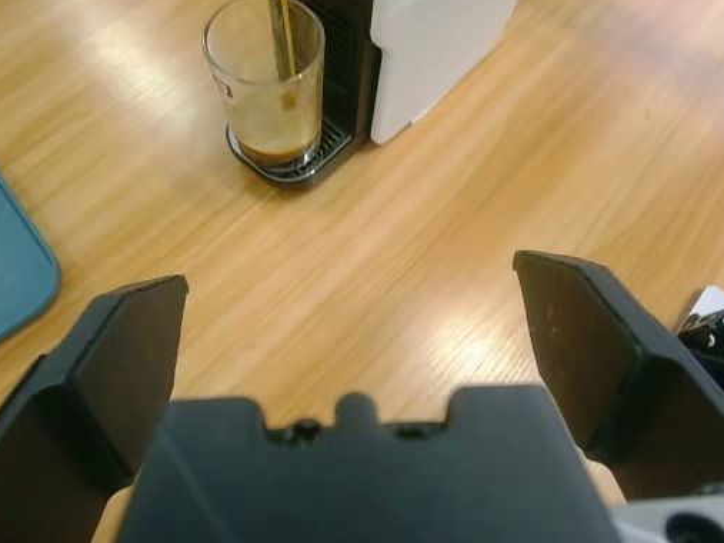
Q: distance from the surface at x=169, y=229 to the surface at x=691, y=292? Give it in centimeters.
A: 41.9
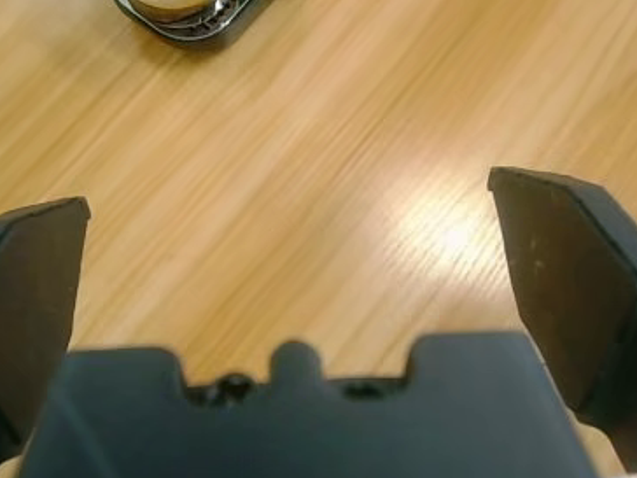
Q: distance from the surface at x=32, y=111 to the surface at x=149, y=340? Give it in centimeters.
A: 15.6
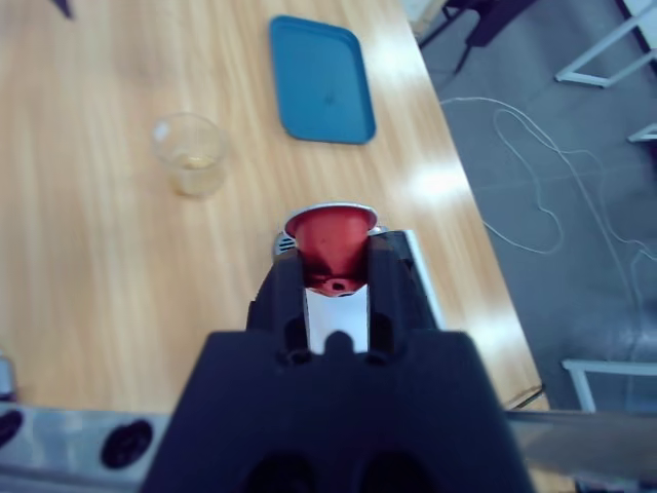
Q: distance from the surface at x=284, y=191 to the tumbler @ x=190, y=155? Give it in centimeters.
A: 13.4
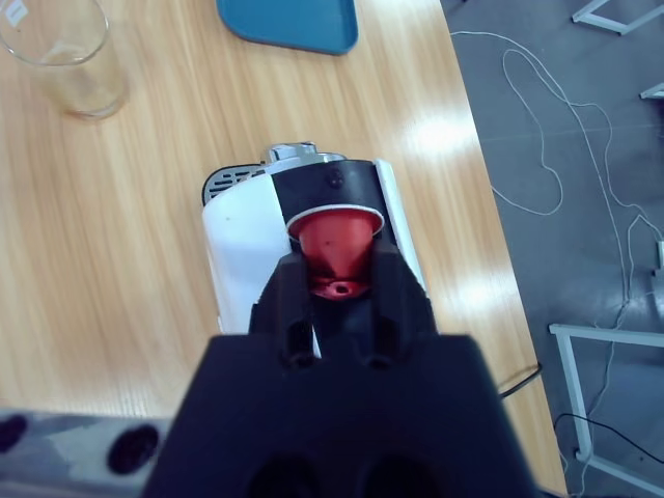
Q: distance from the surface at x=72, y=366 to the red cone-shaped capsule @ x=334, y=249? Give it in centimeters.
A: 28.8
